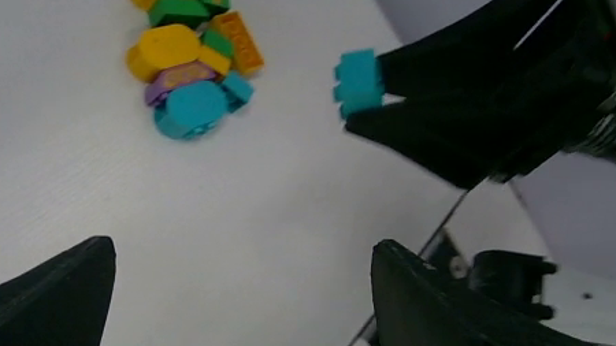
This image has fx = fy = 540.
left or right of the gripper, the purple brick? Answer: Left.
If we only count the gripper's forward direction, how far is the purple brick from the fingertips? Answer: 0.303 meters.
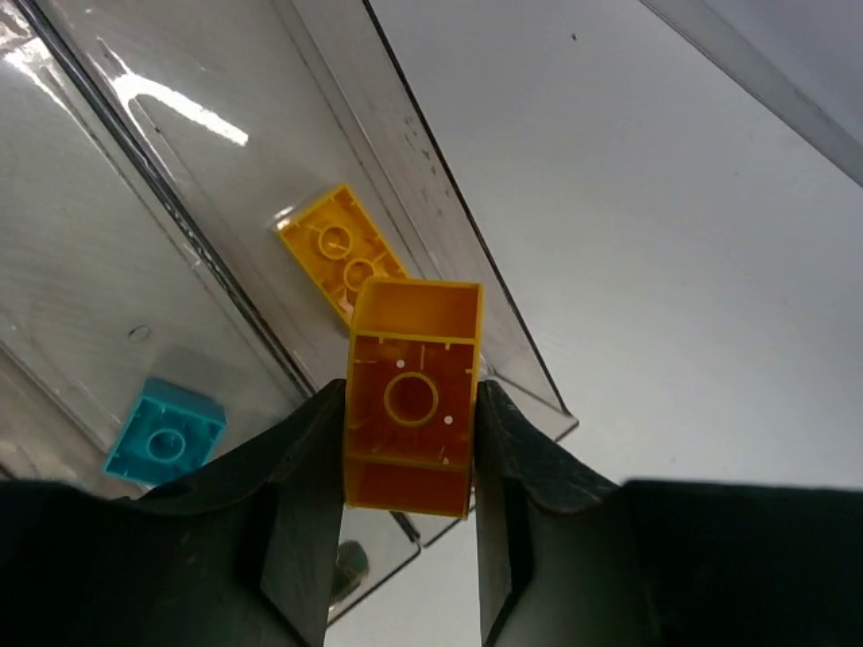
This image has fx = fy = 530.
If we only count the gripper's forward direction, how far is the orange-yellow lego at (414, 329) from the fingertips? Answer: 0.007 meters.
